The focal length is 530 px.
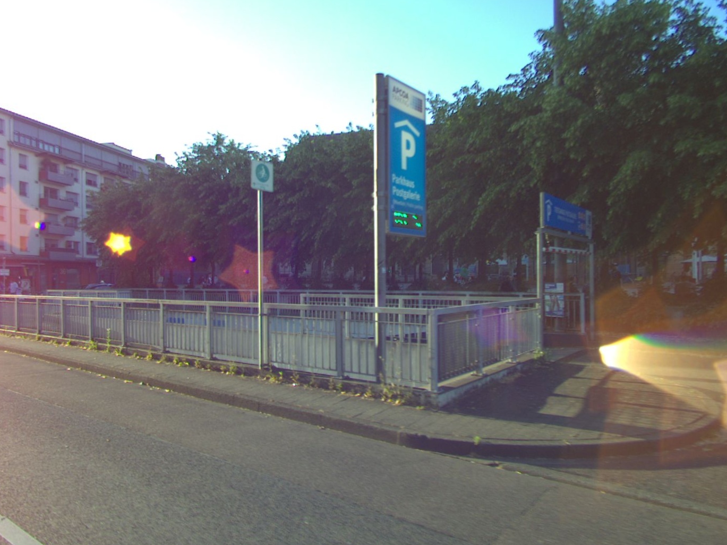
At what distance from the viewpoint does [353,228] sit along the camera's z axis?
20480 mm

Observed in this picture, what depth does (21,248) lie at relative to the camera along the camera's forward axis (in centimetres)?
5190

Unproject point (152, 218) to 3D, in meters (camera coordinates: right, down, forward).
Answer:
(-10.28, -2.56, 24.84)

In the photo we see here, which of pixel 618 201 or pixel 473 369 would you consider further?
pixel 618 201

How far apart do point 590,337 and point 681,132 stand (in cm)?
461

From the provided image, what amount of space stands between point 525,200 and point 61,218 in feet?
188

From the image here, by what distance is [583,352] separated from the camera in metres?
11.7

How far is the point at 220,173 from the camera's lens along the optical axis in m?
25.4

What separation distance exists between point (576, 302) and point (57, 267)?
57.6 m

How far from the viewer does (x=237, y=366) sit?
13.6 meters

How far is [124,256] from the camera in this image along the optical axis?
87.5ft

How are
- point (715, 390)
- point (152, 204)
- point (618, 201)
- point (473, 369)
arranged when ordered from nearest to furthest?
point (715, 390), point (473, 369), point (618, 201), point (152, 204)

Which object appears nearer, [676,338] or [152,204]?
[676,338]

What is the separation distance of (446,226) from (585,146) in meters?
5.24

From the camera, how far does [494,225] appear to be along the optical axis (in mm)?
15653

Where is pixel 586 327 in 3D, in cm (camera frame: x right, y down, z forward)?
(502, 122, 1278)

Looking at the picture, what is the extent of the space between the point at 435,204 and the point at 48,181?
51.5 m

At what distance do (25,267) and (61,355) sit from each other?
163 ft

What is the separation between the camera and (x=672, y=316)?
1329 cm

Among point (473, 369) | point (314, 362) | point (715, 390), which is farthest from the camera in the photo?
point (314, 362)

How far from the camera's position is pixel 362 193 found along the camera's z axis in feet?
65.8

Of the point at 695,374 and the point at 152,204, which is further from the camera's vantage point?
the point at 152,204

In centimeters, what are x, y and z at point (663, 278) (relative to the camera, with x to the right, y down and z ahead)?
(752, 16, 1444)
